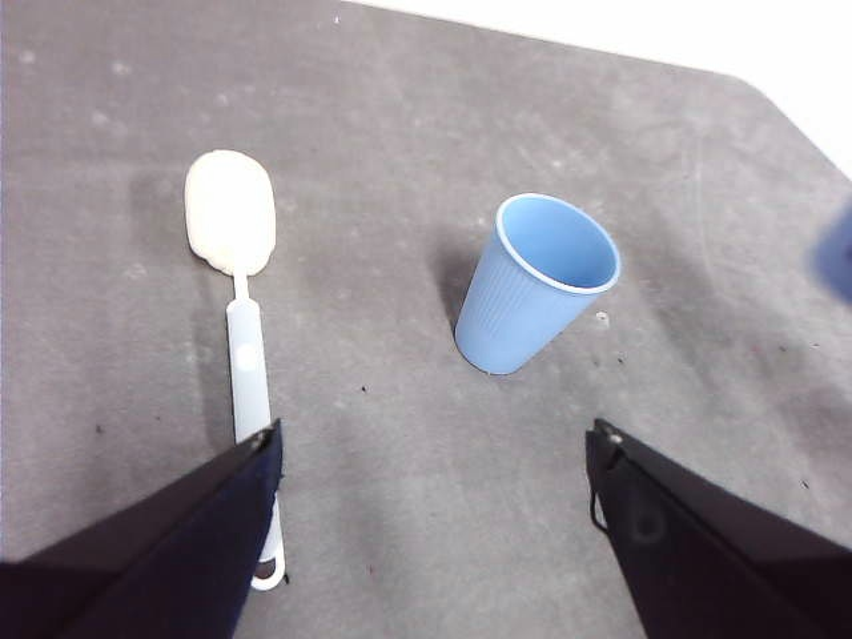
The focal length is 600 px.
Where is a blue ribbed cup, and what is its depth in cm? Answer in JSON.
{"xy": [549, 260], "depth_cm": 41.5}
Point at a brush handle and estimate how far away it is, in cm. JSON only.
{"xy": [249, 389], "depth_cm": 33.0}
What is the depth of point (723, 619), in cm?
8.4
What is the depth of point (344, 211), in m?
0.476
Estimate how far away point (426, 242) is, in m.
0.487
